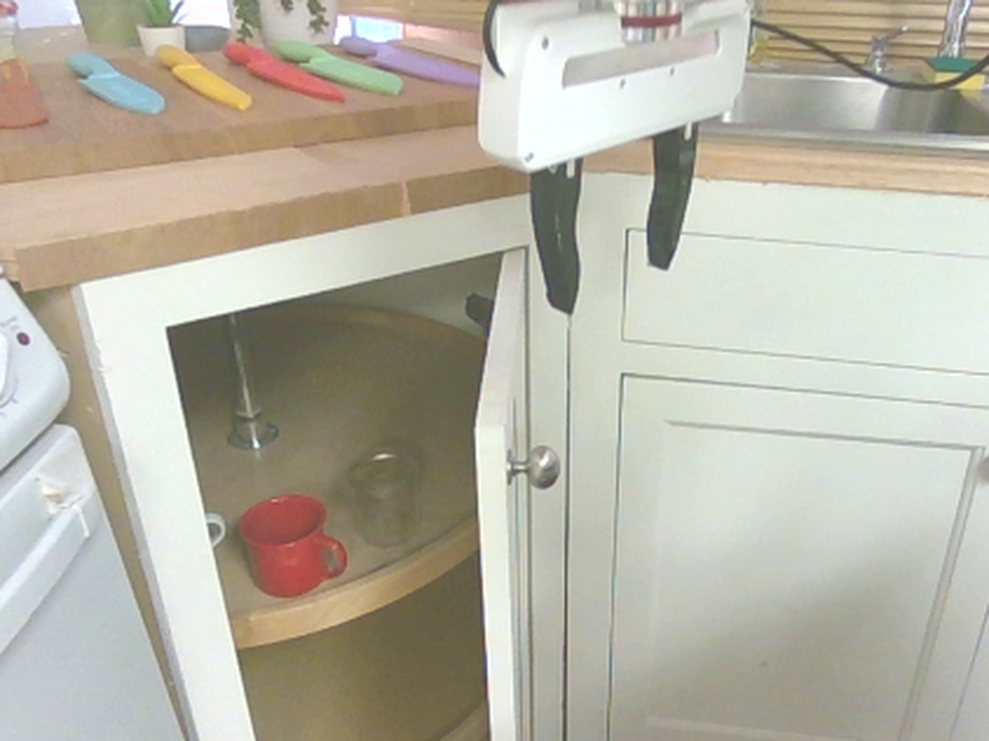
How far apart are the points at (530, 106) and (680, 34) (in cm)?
12.4
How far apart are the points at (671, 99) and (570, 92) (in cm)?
8.7
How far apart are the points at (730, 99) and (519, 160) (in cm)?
17.9
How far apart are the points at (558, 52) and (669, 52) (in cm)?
9.3
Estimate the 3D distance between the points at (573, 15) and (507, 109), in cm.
5.6
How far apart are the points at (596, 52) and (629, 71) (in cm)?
2.8
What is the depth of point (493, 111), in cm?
45.8
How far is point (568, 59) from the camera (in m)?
0.461
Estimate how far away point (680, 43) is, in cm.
52.2
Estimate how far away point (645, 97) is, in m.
0.512
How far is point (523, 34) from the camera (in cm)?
43.6
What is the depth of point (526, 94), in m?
0.445
